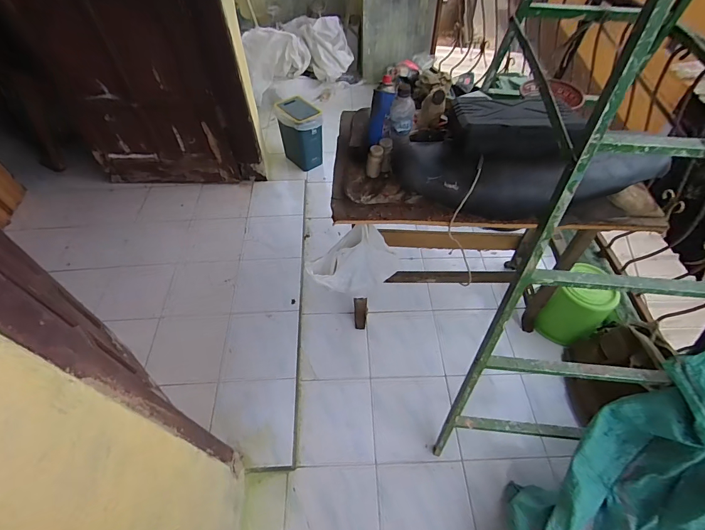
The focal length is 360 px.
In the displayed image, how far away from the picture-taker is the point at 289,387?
4.609ft

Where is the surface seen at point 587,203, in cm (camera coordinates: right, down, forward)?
(68.7, -17.9, 106.0)

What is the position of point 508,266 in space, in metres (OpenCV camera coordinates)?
(0.757, 0.008, 1.760)

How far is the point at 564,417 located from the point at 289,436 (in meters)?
1.071

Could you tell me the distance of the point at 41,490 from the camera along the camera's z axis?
0.443 m

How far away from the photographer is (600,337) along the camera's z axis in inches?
55.58

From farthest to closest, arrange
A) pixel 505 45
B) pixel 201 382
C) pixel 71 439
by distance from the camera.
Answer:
pixel 201 382, pixel 505 45, pixel 71 439

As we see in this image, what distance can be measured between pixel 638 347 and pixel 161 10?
234.5 centimetres

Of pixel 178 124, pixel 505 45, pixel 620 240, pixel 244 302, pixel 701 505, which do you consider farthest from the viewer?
pixel 620 240

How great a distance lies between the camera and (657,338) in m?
1.420

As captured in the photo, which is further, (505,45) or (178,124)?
(178,124)

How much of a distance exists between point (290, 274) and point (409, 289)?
21.70 inches

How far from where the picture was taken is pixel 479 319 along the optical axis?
1542 millimetres

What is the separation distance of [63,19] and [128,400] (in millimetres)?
1883

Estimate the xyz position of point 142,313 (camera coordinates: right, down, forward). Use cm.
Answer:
(-92.3, 21.3, 158.9)

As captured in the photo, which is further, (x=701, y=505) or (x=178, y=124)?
(x=178, y=124)

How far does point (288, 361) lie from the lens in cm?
145.9

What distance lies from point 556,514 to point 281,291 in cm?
123.8

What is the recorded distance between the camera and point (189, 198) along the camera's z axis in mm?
2098

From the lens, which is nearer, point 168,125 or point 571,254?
point 571,254

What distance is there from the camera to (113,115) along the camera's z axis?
1918 mm

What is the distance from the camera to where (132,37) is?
5.297 feet

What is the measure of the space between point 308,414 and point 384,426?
286 millimetres
